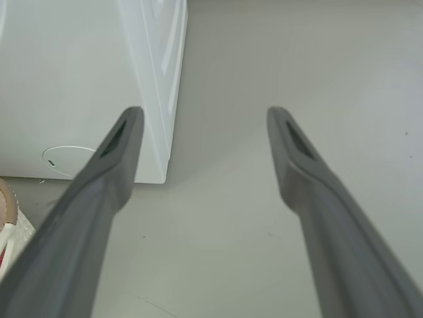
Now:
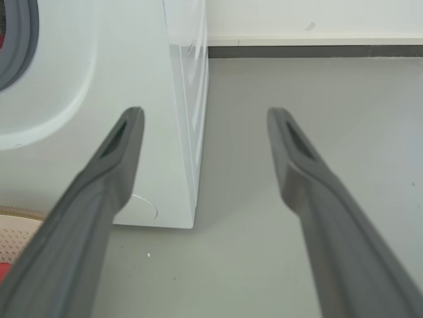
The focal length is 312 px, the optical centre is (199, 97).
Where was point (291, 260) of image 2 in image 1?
[270, 217]
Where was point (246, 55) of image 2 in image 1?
out of view
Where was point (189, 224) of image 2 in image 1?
[160, 179]
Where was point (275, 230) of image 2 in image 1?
[255, 185]
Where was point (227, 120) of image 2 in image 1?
[206, 65]
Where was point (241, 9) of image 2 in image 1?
out of view
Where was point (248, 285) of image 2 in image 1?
[223, 244]
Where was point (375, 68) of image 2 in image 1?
[372, 8]
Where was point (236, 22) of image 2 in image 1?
out of view
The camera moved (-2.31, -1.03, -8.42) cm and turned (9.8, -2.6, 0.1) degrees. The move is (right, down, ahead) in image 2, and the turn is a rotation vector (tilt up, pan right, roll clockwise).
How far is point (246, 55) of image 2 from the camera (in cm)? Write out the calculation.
Same point in image 1: out of view, so can't triangulate
Depth by eye ≈ 101.5 cm
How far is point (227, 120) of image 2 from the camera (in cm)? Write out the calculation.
Same point in image 1: (206, 65)
Lens distortion: small
With the camera's turn undone = (206, 65) rotated by (-9.8, 2.6, -0.1) degrees = (220, 118)
Shift in x = 220 − 227 = -7 px, too small to triangulate
Depth by eye ≈ 80.4 cm
